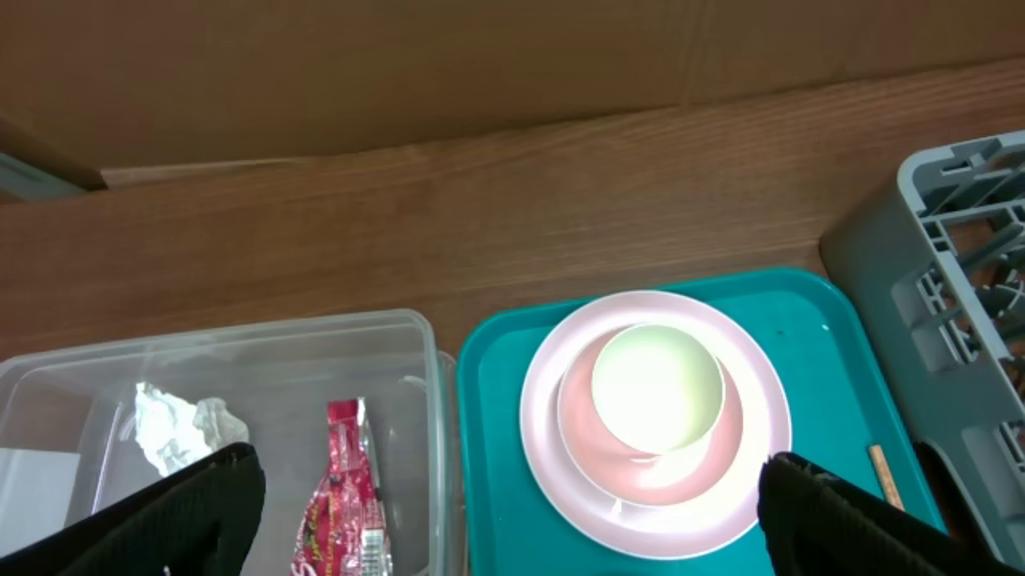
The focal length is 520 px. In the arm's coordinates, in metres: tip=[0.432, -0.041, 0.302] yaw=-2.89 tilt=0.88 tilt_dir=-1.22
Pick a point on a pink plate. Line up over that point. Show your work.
Pink plate: at (681, 530)
Spot straight below the gripper: (559, 506)
Offset right in the image ~ 0.079 m
Offset up in the image ~ -0.014 m
Image right, in the arm's axes = (cos(yaw), sin(yaw)) = (cos(-2.89), sin(-2.89)) = (-0.969, -0.249)
Image up, in the arm's axes = (-sin(yaw), cos(yaw)) = (0.249, -0.969)
Move = offset right * image right + offset up * image up = 0.079 * (-0.969, -0.249) + (-0.014) * (0.249, -0.969) = (-0.080, -0.006) m
Target = tip + move = (0.432, -0.041) + (-0.080, -0.006) = (0.352, -0.047) m
Length of the move = sqrt((-0.080)**2 + (-0.006)**2) = 0.080 m
Lined up already (within 0.02 m)? 0.080 >= 0.02, so no
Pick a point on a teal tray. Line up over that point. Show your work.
Teal tray: at (788, 306)
Spot straight below the gripper: (559, 506)
Offset right in the image ~ 0.183 m
Offset up in the image ~ 0.145 m
Image right, in the arm's axes = (cos(yaw), sin(yaw)) = (cos(-2.89), sin(-2.89)) = (-0.969, -0.249)
Image up, in the arm's axes = (-sin(yaw), cos(yaw)) = (0.249, -0.969)
Move = offset right * image right + offset up * image up = 0.183 * (-0.969, -0.249) + 0.145 * (0.249, -0.969) = (-0.141, -0.186) m
Target = tip + move = (0.432, -0.041) + (-0.141, -0.186) = (0.291, -0.227) m
Length of the move = sqrt((-0.141)**2 + (-0.186)**2) = 0.233 m
Lined up already (within 0.02 m)? 0.233 >= 0.02, so no
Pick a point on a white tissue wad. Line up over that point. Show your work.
White tissue wad: at (183, 431)
Spot straight below the gripper: (559, 506)
Offset right in the image ~ -0.270 m
Offset up in the image ~ 0.049 m
Image right, in the arm's axes = (cos(yaw), sin(yaw)) = (cos(-2.89), sin(-2.89)) = (-0.969, -0.249)
Image up, in the arm's axes = (-sin(yaw), cos(yaw)) = (0.249, -0.969)
Move = offset right * image right + offset up * image up = -0.270 * (-0.969, -0.249) + 0.049 * (0.249, -0.969) = (0.274, 0.020) m
Target = tip + move = (0.432, -0.041) + (0.274, 0.020) = (0.706, -0.021) m
Length of the move = sqrt(0.274**2 + 0.020**2) = 0.275 m
Lined up already (within 0.02 m)? 0.275 >= 0.02, so no
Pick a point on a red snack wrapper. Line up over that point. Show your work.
Red snack wrapper: at (343, 546)
Spot straight below the gripper: (559, 506)
Offset right in the image ~ -0.150 m
Offset up in the image ~ -0.026 m
Image right, in the arm's axes = (cos(yaw), sin(yaw)) = (cos(-2.89), sin(-2.89)) = (-0.969, -0.249)
Image up, in the arm's axes = (-sin(yaw), cos(yaw)) = (0.249, -0.969)
Move = offset right * image right + offset up * image up = -0.150 * (-0.969, -0.249) + (-0.026) * (0.249, -0.969) = (0.139, 0.063) m
Target = tip + move = (0.432, -0.041) + (0.139, 0.063) = (0.571, 0.022) m
Length of the move = sqrt(0.139**2 + 0.063**2) = 0.153 m
Lined up already (within 0.02 m)? 0.153 >= 0.02, so no
